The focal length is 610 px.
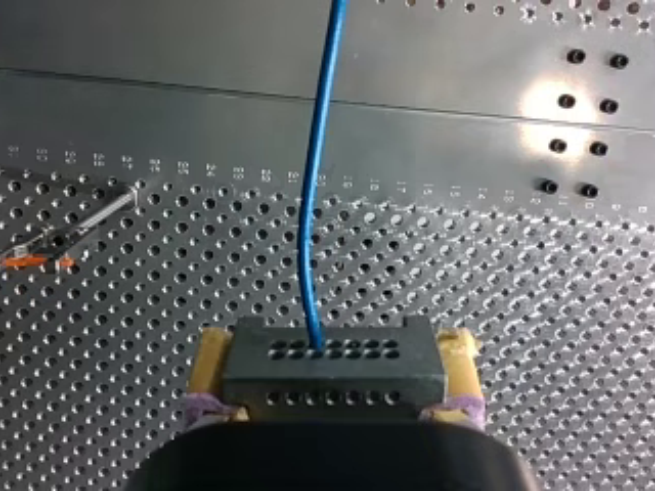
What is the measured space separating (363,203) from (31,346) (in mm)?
282

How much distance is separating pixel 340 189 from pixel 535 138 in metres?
0.144

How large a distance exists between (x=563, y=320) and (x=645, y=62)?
196mm

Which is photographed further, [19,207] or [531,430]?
[531,430]

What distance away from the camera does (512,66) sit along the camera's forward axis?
43.1cm

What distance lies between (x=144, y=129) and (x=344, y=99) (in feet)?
0.468

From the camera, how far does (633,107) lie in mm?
440

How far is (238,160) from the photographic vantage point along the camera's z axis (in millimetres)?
445

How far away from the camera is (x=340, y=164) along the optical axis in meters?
0.448

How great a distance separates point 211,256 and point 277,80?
138 millimetres

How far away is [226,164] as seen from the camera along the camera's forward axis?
44.6 cm

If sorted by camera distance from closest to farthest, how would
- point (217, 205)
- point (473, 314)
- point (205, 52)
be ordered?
point (205, 52), point (217, 205), point (473, 314)

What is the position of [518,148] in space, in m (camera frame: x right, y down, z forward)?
(0.138, -0.070, 0.447)

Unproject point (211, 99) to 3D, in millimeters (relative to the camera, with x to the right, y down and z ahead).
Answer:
(-81, -102, 433)

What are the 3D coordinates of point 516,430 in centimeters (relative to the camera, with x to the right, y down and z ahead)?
(15.8, 15.5, 51.2)

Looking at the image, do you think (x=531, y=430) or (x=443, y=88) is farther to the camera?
(x=531, y=430)

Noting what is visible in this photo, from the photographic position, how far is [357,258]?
0.468 metres

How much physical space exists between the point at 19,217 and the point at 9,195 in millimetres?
17

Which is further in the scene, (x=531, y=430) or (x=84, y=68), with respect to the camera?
(x=531, y=430)

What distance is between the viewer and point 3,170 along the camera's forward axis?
44.5 centimetres

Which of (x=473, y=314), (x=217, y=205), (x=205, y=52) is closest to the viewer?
(x=205, y=52)

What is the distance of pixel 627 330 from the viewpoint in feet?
1.605

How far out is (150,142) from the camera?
44.0cm
